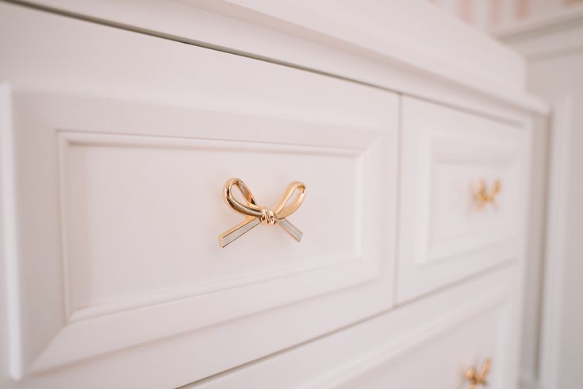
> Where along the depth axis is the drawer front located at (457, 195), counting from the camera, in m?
about 0.387 metres
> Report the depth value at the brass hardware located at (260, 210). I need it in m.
about 0.230 metres
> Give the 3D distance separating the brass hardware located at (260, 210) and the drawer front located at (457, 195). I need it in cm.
about 24.1 centimetres
